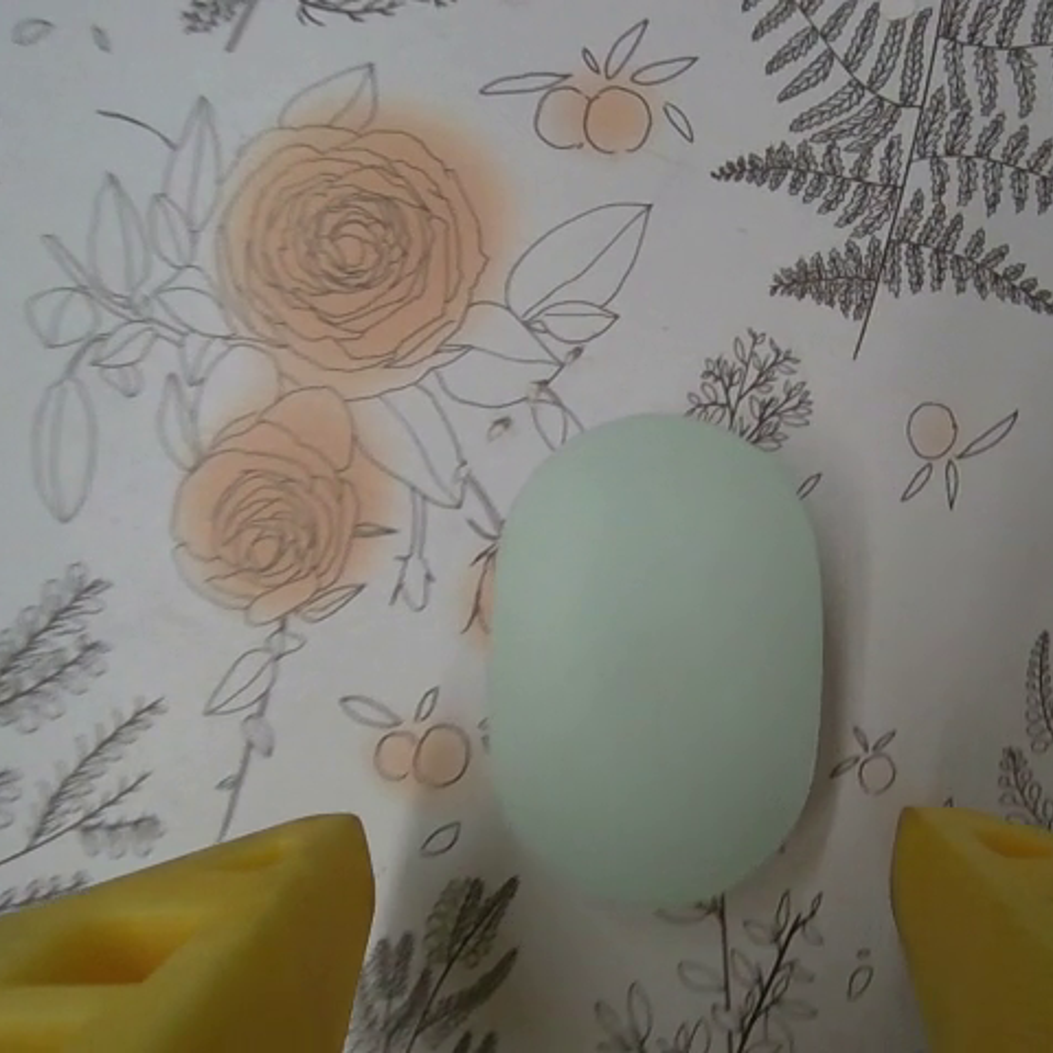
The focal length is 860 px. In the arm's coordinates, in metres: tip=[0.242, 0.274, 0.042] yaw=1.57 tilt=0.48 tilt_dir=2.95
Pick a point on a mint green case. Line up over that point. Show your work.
Mint green case: pixel (657, 659)
Going straight down, the gripper lands at: (611, 784)
Error right in the picture ~ 0.006 m
Error up in the picture ~ 0.018 m
Picture right, in the arm's axes = (cos(yaw), sin(yaw)) = (cos(1.57), sin(1.57)) = (0.001, 1.000)
Picture up, in the arm's axes = (-sin(yaw), cos(yaw)) = (-1.000, 0.001)
Move = error right * picture right + error up * picture up = 0.006 * (0.001, 1.000) + 0.018 * (-1.000, 0.001) = (-0.018, 0.006) m
Goal = tip + move = (0.242, 0.274) + (-0.018, 0.006) = (0.224, 0.280) m
Distance to move = sqrt((-0.018)**2 + 0.006**2) = 0.019 m
Already lined up (within 0.02 m)? 0.019 < 0.02, so yes
